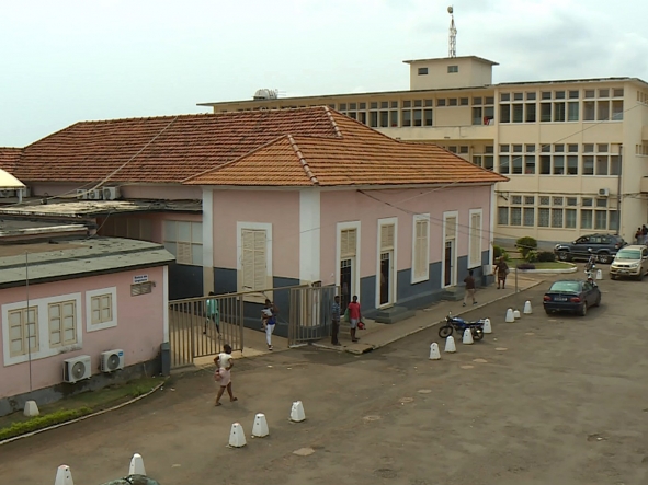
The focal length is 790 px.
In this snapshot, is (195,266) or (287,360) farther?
(195,266)

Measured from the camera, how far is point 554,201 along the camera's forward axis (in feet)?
159

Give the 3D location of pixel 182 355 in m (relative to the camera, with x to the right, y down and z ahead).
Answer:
(-3.72, 2.97, 20.49)

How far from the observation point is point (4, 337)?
16073 millimetres

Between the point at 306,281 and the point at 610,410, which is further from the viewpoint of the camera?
the point at 306,281

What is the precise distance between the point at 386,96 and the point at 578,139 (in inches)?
524

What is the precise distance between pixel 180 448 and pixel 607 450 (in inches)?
309

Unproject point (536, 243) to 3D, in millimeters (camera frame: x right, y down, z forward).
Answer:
(12167, 63, 45640)

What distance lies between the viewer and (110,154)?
113ft

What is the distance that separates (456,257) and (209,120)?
472 inches

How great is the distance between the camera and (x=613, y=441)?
49.4ft

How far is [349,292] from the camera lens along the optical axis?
25.6 metres

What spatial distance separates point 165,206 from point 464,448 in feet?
54.4

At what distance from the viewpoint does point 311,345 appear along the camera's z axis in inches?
917

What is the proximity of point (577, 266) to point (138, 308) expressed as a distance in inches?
1098

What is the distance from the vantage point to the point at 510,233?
50.1 meters

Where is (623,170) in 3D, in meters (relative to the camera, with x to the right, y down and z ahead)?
(17.12, -4.15, 45.88)

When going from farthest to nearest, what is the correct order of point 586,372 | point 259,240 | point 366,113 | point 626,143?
point 366,113 > point 626,143 > point 259,240 > point 586,372

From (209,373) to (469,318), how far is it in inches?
449

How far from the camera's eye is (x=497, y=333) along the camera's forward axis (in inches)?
1001

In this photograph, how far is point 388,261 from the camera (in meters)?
27.7

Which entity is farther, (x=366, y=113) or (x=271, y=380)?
(x=366, y=113)

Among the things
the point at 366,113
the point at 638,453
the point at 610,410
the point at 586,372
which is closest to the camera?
the point at 638,453
